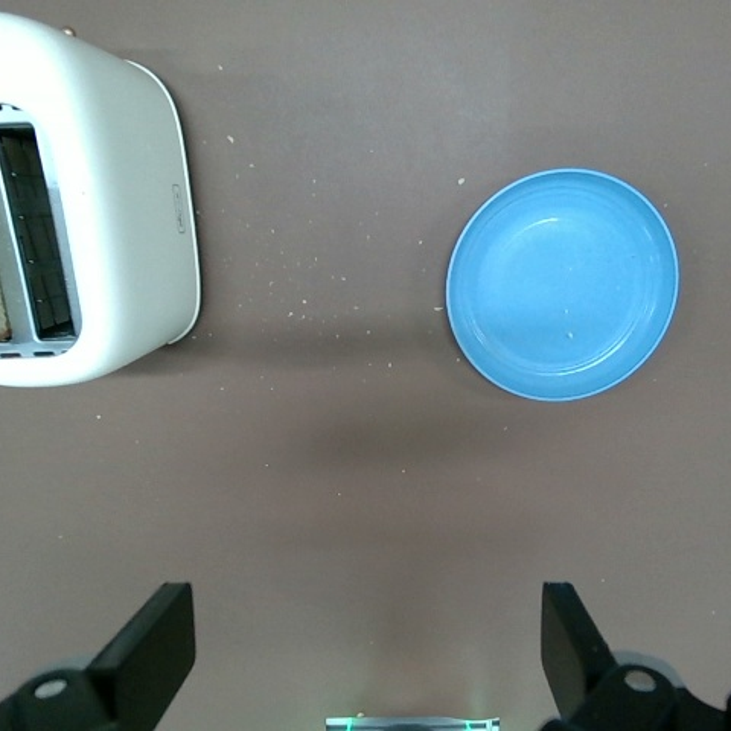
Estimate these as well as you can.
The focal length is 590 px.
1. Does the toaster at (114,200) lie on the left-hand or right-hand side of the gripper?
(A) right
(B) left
(B)
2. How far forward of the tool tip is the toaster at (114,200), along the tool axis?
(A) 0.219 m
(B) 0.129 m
(A)
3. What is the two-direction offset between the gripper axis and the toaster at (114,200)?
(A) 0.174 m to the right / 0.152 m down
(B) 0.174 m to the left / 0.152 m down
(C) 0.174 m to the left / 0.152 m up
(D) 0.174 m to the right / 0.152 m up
(C)
